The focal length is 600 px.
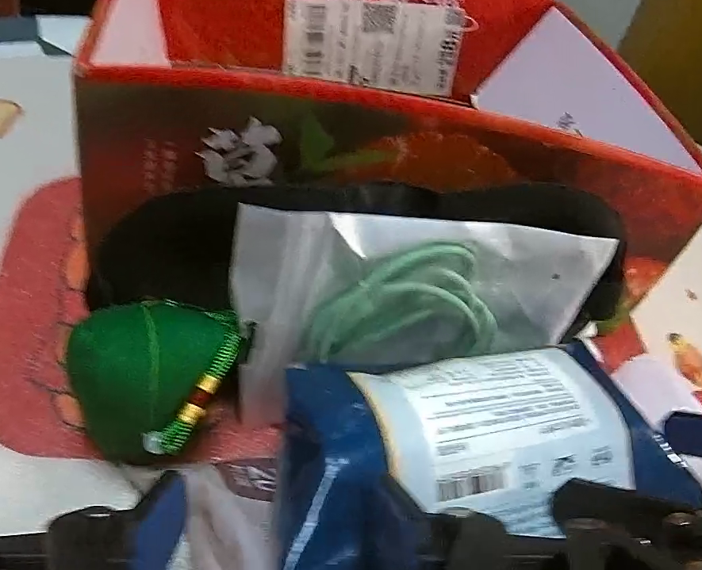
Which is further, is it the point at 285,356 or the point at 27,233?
the point at 27,233

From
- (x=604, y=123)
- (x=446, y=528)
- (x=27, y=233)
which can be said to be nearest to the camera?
(x=446, y=528)

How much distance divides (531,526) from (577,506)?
17 mm

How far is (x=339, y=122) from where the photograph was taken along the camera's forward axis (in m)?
0.202

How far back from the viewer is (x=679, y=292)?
40.4 cm

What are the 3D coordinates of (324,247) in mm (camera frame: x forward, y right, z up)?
(194, -8, 12)

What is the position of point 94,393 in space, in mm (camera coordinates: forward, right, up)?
(178, -83, -35)

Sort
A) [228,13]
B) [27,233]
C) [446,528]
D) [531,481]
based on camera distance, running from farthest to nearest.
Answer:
[228,13]
[27,233]
[531,481]
[446,528]

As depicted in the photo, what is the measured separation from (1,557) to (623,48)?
88.7 centimetres

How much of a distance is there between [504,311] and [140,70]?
0.537 feet

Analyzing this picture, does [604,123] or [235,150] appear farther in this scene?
[604,123]

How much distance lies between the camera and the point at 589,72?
356 mm

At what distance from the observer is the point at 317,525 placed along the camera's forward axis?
0.147 metres

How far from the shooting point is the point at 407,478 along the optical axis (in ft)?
0.545

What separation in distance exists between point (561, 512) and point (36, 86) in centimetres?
40.9

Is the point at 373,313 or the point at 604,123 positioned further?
the point at 604,123

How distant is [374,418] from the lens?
0.176 metres

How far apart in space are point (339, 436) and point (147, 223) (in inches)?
4.27

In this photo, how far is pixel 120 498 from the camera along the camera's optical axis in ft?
0.675

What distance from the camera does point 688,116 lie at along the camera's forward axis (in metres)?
0.762

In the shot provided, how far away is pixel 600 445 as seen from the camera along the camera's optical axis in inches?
7.36

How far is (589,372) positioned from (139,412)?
0.165 metres

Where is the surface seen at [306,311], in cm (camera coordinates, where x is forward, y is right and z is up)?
(20.9, -1.6, -1.0)
